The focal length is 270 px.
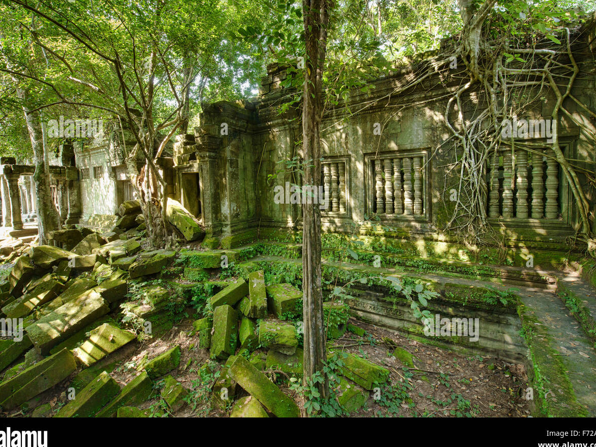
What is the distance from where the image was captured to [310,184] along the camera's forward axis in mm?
2240

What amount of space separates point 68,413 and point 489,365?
499cm

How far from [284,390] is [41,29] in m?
9.30

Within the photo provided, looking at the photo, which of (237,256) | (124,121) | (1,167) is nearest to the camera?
(237,256)

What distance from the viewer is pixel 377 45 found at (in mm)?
2293

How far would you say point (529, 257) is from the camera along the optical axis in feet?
13.7

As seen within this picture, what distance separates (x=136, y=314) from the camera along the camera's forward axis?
181 inches

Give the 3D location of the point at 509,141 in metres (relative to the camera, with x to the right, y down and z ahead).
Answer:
(3.34, -1.30, 4.21)

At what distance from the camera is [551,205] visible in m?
4.08

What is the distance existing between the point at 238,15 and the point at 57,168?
999 cm

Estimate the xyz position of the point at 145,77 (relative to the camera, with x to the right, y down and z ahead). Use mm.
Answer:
(-4558, -4395, 8085)

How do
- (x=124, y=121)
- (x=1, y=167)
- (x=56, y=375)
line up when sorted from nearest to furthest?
1. (x=56, y=375)
2. (x=124, y=121)
3. (x=1, y=167)

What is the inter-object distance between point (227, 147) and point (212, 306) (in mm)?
3704

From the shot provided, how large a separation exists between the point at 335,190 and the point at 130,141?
8790 millimetres

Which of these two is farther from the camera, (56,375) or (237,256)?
(237,256)

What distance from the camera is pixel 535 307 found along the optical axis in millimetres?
3308

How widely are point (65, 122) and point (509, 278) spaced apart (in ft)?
51.4

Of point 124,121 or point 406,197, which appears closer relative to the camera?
point 406,197

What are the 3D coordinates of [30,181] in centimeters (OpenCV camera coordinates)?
(-1389, -220, 1419)

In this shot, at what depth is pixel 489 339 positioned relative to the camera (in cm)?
367

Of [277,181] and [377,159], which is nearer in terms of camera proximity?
[377,159]

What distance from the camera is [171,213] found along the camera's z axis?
6987 mm
